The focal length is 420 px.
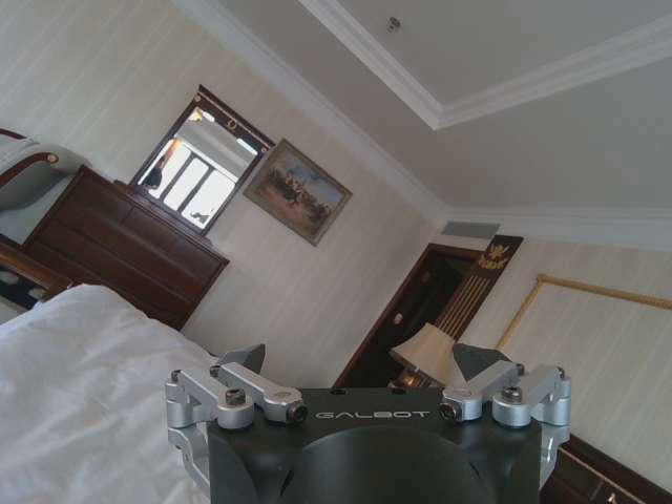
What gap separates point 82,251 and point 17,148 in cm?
72.7

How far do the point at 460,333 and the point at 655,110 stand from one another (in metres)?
1.758

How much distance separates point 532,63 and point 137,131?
9.010 feet

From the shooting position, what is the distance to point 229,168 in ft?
11.111

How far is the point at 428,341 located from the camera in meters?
2.701

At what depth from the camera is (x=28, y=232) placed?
9.431 feet

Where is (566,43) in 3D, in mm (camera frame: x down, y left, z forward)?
(-954, -1025, 1829)

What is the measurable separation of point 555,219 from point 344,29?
6.256 feet

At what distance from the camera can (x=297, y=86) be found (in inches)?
137.51

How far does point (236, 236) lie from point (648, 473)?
9.797ft

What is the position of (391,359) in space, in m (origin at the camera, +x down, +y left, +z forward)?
(0.940, -0.502, 3.811)

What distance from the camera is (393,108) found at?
303.2 centimetres

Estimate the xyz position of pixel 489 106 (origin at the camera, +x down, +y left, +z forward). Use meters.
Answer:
(-0.875, -0.888, 2.388)

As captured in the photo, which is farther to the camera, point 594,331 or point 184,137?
point 184,137

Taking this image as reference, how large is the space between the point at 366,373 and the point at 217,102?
8.640 ft

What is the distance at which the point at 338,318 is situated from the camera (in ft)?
12.767

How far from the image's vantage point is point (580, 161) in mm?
2299

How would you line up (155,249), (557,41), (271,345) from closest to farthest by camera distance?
1. (557,41)
2. (155,249)
3. (271,345)

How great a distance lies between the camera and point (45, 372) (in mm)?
823

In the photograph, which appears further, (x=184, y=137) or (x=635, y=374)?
(x=184, y=137)

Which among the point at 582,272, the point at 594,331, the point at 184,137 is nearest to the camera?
the point at 594,331

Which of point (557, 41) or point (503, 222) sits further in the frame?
point (503, 222)

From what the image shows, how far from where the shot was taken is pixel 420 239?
407.5cm
